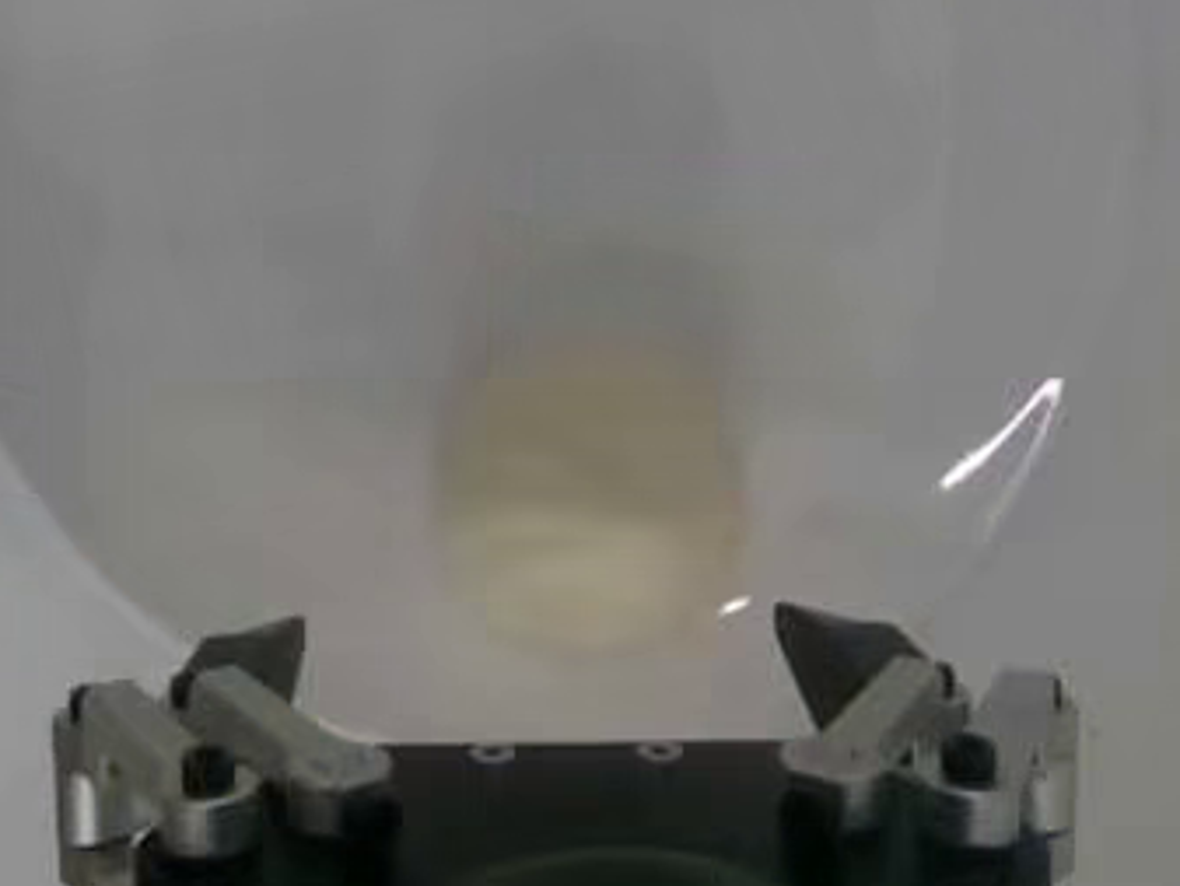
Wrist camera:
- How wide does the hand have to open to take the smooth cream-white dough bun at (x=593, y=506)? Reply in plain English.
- Maybe 8.3 cm.
